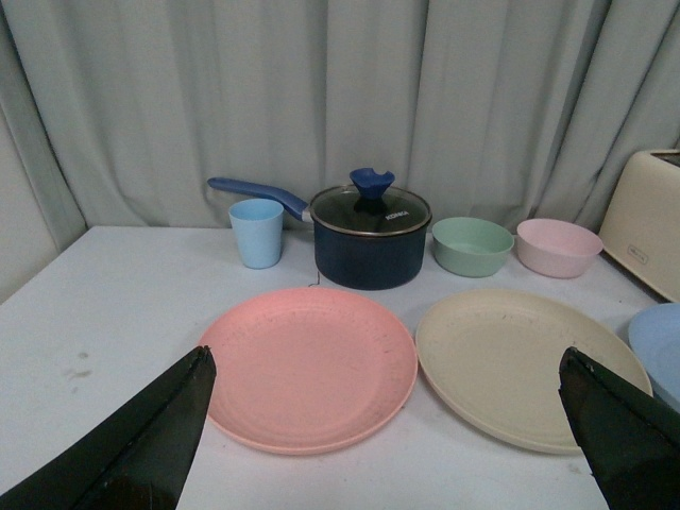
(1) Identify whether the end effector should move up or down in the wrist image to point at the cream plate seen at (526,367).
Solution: down
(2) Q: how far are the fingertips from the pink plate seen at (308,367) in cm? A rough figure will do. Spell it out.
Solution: thirty-six centimetres
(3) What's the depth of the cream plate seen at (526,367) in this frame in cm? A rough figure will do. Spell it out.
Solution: forty-five centimetres
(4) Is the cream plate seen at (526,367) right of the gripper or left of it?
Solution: right
